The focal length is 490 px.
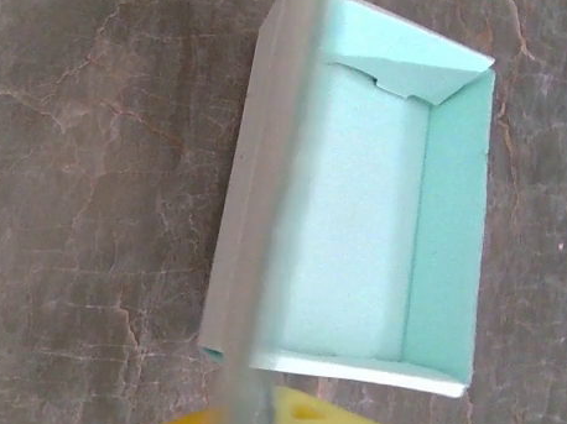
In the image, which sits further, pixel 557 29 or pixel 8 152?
pixel 557 29

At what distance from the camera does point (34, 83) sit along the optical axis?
202 millimetres

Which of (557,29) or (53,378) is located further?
(557,29)

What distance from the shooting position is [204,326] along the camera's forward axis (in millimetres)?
212

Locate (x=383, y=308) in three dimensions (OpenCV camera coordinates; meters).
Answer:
(0.047, 0.046, 0.232)

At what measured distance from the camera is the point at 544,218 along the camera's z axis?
0.941 ft

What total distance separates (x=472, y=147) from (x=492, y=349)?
111 millimetres

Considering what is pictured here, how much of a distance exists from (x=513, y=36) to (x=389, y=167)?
0.121 meters

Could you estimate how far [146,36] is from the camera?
0.725 ft

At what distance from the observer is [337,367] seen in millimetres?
175

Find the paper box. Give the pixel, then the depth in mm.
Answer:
[360, 234], 235 mm

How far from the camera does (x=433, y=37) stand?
0.217 meters

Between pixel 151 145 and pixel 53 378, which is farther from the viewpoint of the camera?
pixel 151 145

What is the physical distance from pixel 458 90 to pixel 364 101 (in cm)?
4.6

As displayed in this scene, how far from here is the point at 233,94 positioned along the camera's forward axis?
9.13 inches

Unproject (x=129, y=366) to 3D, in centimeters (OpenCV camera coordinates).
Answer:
(-6.6, 6.6, 20.1)

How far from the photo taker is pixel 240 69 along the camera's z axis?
23.5 cm

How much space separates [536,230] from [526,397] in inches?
3.62
